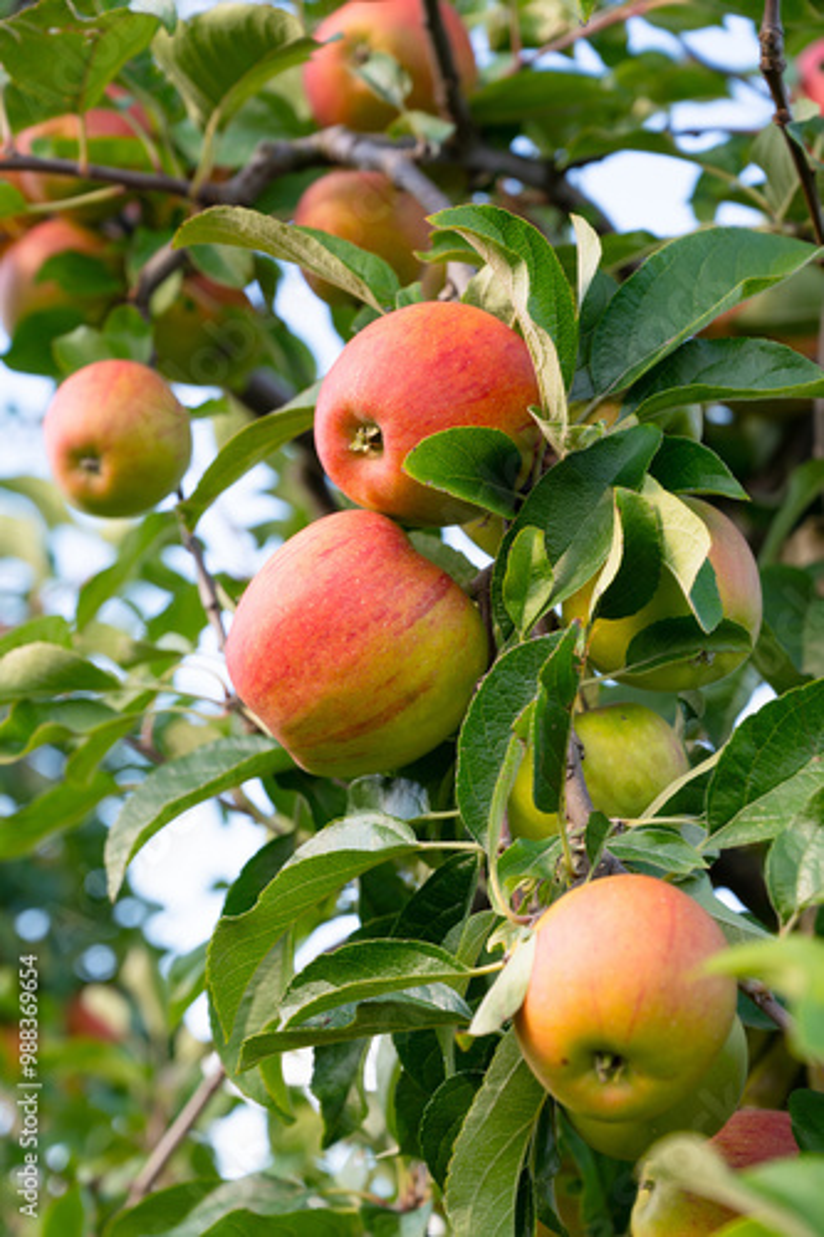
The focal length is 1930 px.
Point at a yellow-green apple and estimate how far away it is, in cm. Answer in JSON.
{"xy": [355, 646], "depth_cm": 53.2}
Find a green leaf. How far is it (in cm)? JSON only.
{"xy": [686, 298], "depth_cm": 54.6}
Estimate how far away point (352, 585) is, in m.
0.54
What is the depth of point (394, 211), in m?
0.79
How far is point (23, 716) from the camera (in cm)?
71.9
